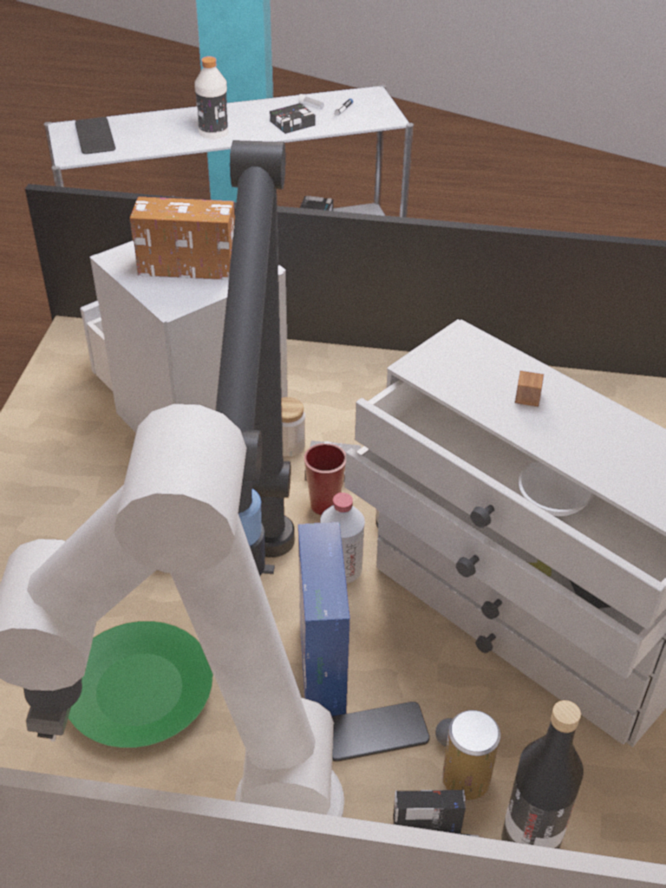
(1) depth from camera for the bowl at (551, 490)
Solution: 4.6 ft
(2) What's the depth to the point at (652, 884)?
Solution: 3.5 ft
(3) Give an estimate of the distance between the bowl at (551, 490) and the plate at (141, 684).
Solution: 2.2 ft
(4) What's the distance to the point at (319, 769) from the camera position?
Solution: 4.3 ft
(5) How far apart, point to point, are the bottle at (545, 784) and the can at (471, 754)?
Solution: 0.4 ft
(6) What's the depth to the bottle at (545, 784)?
Solution: 4.1 ft
(7) From the camera, how far is the can at (471, 754)?
Solution: 4.5 ft
(8) Please report the distance between the lens and the plate at (141, 684).
Solution: 5.1 ft
